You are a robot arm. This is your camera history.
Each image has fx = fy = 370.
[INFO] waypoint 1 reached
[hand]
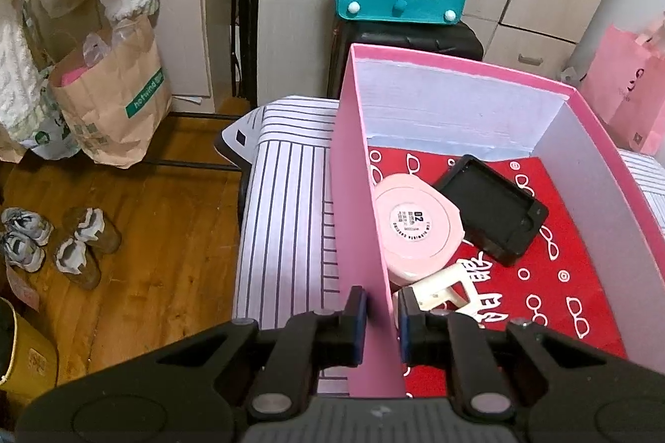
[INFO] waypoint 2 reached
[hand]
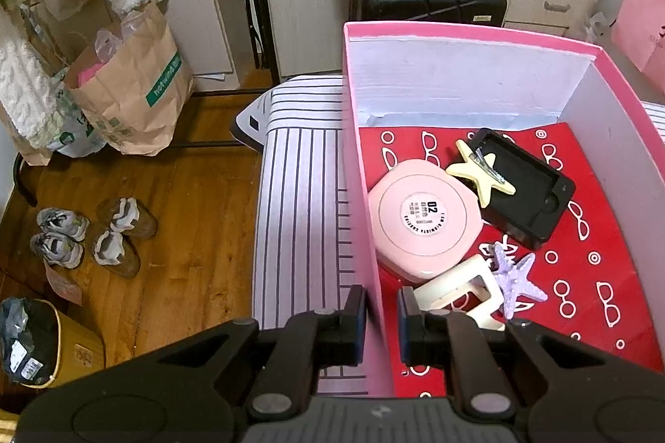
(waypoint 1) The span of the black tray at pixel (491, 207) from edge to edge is 8.9 cm.
